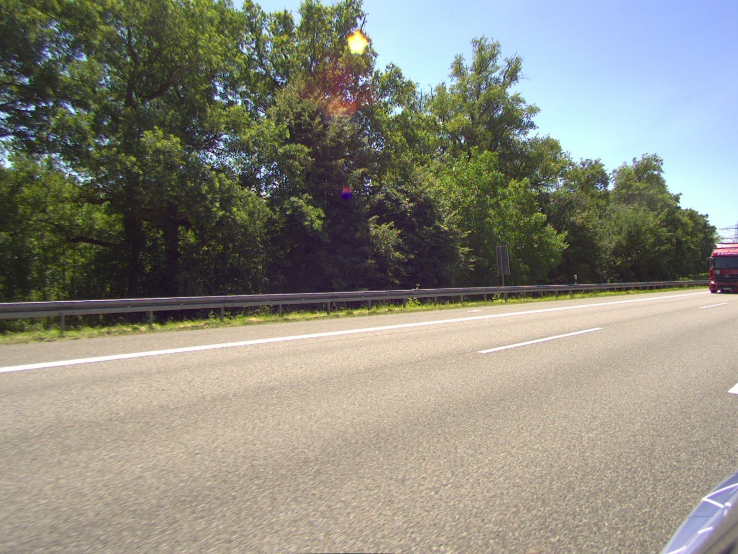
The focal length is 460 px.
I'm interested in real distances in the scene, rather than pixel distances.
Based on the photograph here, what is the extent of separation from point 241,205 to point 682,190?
7125cm

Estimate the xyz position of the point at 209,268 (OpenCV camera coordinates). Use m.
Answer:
(-8.13, -0.42, 22.97)

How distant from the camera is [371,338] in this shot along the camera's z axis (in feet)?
33.3

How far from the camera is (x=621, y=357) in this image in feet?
26.8

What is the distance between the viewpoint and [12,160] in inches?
965

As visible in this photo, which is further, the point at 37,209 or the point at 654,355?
the point at 37,209

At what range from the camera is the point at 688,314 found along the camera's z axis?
16512 millimetres

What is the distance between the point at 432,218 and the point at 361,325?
16942 mm

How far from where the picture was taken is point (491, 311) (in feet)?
56.2

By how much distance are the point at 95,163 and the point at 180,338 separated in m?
9.86

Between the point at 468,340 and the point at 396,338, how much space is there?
1536 mm

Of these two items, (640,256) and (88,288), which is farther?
(640,256)

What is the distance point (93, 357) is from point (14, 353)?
1.45 m

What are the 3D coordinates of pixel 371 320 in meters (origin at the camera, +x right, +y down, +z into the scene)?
(0.08, 1.27, 14.02)

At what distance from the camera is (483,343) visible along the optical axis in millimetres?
9545

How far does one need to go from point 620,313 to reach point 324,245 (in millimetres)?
14150

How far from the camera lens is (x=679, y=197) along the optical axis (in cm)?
6871

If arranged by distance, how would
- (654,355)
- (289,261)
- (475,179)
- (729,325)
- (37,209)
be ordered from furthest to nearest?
1. (475,179)
2. (37,209)
3. (289,261)
4. (729,325)
5. (654,355)

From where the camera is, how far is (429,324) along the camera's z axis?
507 inches

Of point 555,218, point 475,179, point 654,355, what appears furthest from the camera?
point 555,218

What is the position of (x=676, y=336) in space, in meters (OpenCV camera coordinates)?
(7.03, 1.30, 10.80)

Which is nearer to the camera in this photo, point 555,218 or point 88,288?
point 88,288

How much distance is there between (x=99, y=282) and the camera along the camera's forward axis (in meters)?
23.0
